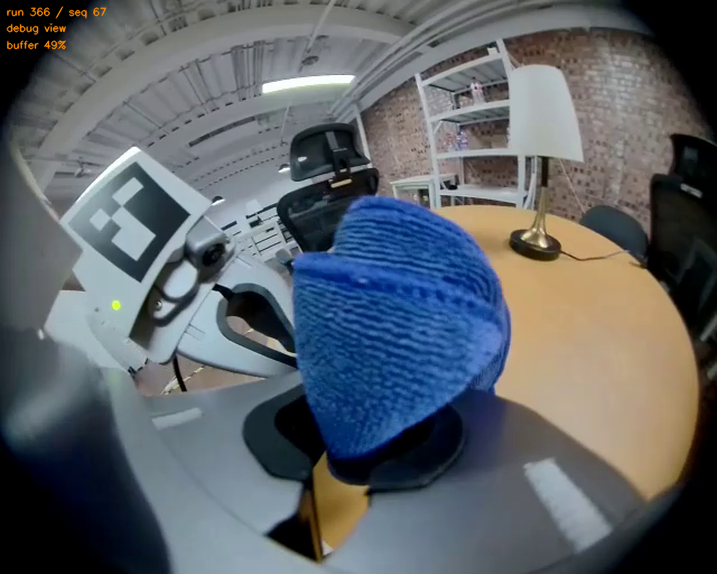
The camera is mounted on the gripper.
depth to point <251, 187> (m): 3.95
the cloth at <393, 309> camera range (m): 0.06
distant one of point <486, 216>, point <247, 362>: point <486, 216>
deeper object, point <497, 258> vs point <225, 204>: point <225, 204>
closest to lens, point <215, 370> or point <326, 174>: point <326, 174>
